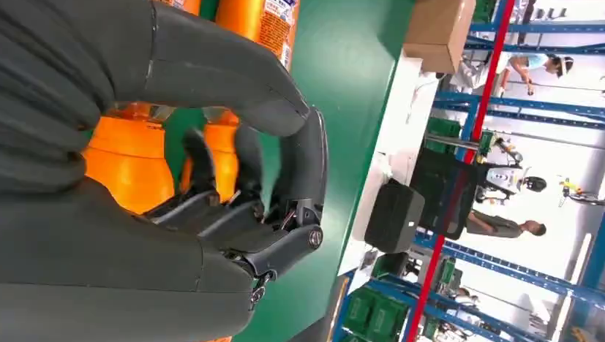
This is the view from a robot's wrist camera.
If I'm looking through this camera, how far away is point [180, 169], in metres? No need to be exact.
The depth is 0.33 m.
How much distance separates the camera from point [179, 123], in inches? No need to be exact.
12 in from the camera.
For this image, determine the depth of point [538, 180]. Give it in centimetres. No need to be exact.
It's about 293 cm away.
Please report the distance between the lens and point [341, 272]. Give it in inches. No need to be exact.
I'd say 35 in.
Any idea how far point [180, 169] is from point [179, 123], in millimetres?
approx 48 mm
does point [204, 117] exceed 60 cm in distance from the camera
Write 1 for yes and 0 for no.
0
